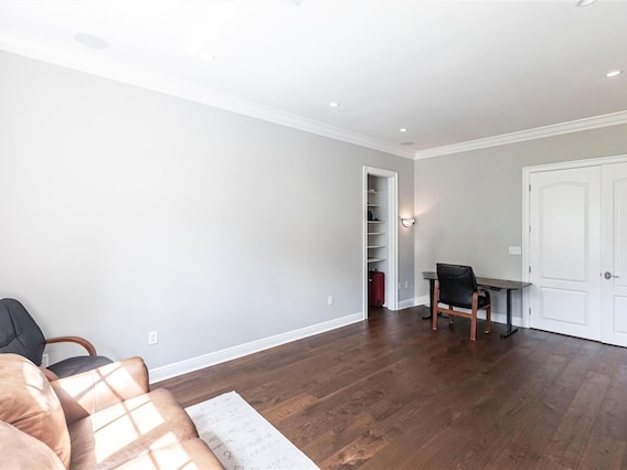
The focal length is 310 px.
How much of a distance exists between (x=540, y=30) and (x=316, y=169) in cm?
261

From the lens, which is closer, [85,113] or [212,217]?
[85,113]

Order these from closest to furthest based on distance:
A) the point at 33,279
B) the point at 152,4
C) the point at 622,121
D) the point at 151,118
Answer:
the point at 152,4, the point at 33,279, the point at 151,118, the point at 622,121

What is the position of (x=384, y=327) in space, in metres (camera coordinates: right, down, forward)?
(1.04, 1.33, 4.49)

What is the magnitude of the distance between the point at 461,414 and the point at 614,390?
1.54 metres

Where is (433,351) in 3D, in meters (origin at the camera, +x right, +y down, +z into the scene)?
(1.40, 1.35, 3.59)

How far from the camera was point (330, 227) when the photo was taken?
4.35 metres

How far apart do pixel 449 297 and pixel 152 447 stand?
3838 mm

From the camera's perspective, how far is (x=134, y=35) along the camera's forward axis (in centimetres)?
230

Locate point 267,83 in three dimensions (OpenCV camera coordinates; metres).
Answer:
(-0.43, -1.45, 3.01)

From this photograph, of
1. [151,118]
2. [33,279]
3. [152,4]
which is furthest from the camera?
[151,118]

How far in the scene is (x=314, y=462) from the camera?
190 centimetres

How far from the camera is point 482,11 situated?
6.41ft

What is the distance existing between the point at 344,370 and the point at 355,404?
2.04 ft

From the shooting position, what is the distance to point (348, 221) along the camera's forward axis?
180 inches

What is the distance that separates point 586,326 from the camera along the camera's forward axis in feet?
12.8

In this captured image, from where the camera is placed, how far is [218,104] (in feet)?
10.8

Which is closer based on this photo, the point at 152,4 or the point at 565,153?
the point at 152,4

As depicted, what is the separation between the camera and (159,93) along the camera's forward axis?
2.95 metres

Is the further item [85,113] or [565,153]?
[565,153]

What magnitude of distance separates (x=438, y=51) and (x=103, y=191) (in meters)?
2.96

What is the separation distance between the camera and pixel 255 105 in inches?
138

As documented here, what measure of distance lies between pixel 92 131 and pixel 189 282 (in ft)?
5.03
